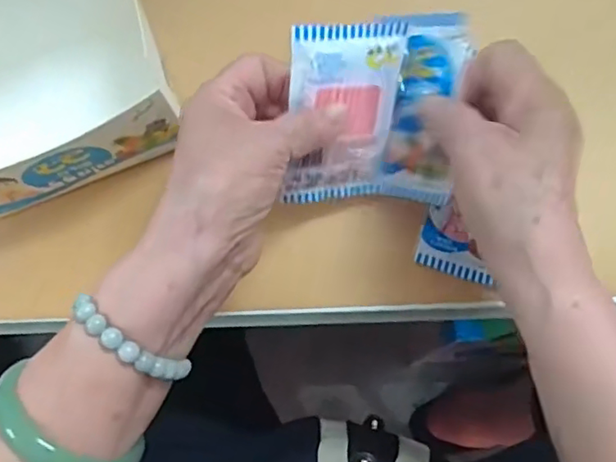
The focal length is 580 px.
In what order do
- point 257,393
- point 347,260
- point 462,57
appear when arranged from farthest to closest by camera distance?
point 257,393 → point 347,260 → point 462,57

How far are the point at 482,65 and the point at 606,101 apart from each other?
0.579 feet

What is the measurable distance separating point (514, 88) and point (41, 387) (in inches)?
10.30

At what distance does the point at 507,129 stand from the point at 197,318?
176 mm

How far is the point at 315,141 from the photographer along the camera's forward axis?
29.2 cm

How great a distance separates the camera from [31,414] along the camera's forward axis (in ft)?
0.853

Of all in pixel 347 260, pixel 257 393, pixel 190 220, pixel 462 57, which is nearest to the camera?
pixel 190 220

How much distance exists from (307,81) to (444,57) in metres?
0.077

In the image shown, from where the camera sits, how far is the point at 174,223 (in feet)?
0.852

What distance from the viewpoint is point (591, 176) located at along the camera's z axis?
1.398 ft

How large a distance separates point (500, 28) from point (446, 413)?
631mm

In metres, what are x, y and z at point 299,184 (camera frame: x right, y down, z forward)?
(-0.005, -0.027, 0.336)

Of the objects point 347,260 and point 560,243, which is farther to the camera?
point 347,260

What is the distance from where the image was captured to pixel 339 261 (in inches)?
14.98

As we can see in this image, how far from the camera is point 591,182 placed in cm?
42.6

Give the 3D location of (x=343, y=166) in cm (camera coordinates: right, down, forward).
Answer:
(2.1, -3.8, 34.0)

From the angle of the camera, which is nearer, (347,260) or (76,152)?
(76,152)

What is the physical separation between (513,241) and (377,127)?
4.28 inches

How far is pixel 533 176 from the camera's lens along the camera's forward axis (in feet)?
0.855

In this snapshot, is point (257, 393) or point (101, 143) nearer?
point (101, 143)

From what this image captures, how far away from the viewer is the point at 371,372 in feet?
3.065

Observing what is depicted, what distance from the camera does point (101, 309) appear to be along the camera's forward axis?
260 millimetres

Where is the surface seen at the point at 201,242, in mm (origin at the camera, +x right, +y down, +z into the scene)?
(-48, 5, 260)
